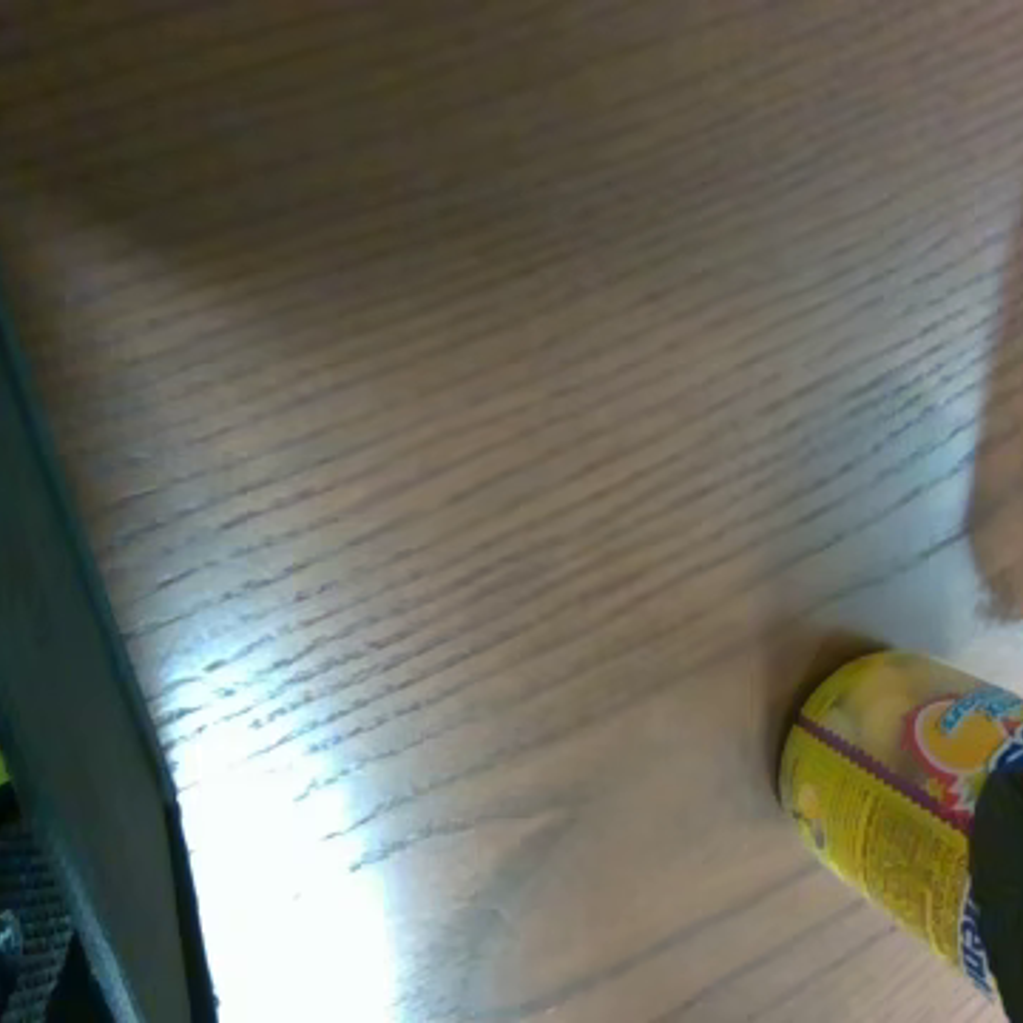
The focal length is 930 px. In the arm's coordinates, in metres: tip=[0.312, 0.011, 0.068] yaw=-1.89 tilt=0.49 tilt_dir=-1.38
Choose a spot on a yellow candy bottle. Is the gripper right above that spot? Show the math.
Yellow candy bottle: at (902, 737)
Where the gripper would land: (323, 615)
Gap right in the picture ≈ 0.117 m
Gap up in the picture ≈ -0.034 m
Picture right, in the arm's axes = (cos(yaw), sin(yaw)) = (cos(-1.89), sin(-1.89)) = (-0.314, -0.949)
Picture up, in the arm's axes = (-sin(yaw), cos(yaw)) = (0.949, -0.314)
Move = gap right · picture right + gap up · picture up = 0.117 · (-0.314, -0.949) + (-0.034) · (0.949, -0.314) = (-0.069, -0.100) m
New position = tip + move = (0.312, 0.011) + (-0.069, -0.100) = (0.243, -0.089) m
Distance to move = √((-0.069)² + (-0.100)²) = 0.121 m
Lined up (within 0.02 m)? 0.121 ≥ 0.02, so no
